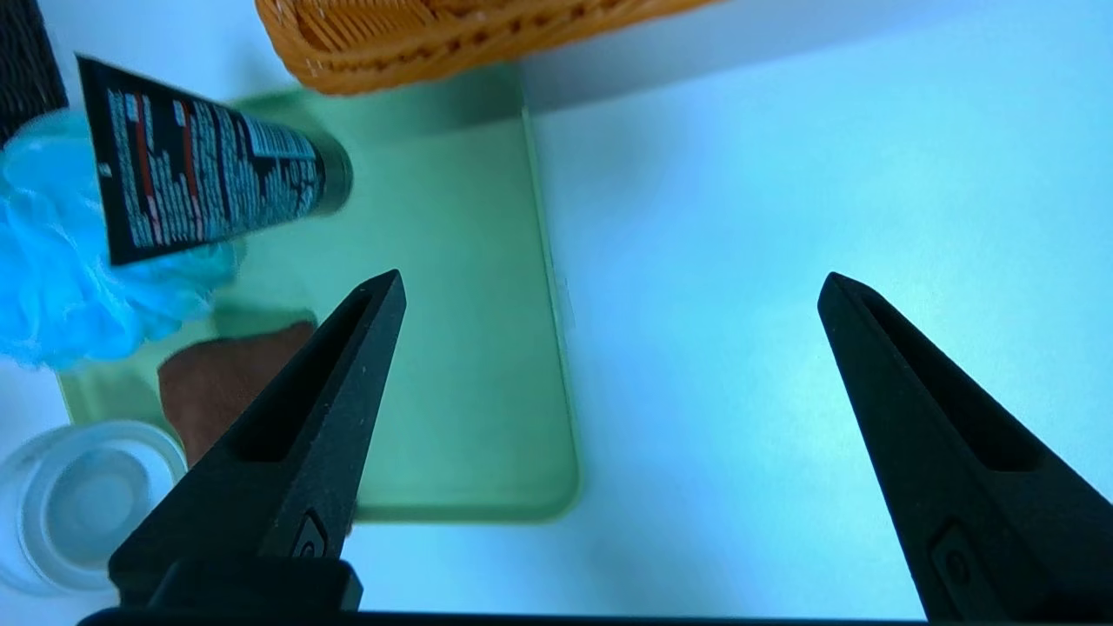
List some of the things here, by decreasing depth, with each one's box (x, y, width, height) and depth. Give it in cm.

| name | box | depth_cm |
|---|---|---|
| clear plastic container | [0, 421, 186, 175] | 34.2 |
| green tray | [59, 67, 520, 455] | 34.0 |
| brown cloth | [158, 322, 157, 145] | 31.0 |
| blue bath pouf | [0, 110, 238, 260] | 28.5 |
| black tube | [77, 56, 275, 209] | 23.8 |

